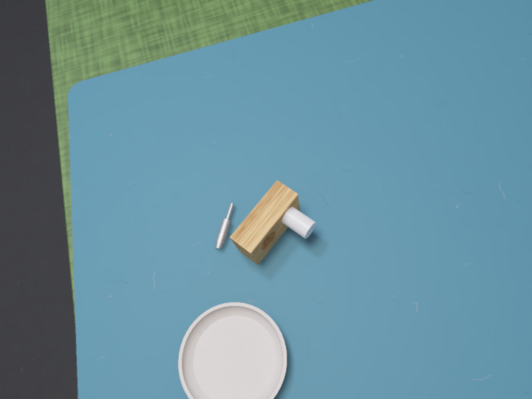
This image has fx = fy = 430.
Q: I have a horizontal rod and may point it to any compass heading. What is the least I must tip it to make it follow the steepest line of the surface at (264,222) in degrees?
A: roughly 0 deg
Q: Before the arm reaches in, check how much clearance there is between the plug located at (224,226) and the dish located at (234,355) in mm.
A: roughly 52 millimetres
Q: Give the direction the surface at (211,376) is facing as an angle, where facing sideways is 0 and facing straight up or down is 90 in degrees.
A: roughly 90 deg
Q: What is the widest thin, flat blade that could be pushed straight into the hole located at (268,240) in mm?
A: roughly 20 millimetres
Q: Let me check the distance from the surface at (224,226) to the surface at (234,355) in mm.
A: roughly 115 millimetres
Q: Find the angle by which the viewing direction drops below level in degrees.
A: roughly 65 deg
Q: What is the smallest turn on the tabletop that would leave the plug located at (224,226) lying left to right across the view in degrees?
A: roughly 75 deg
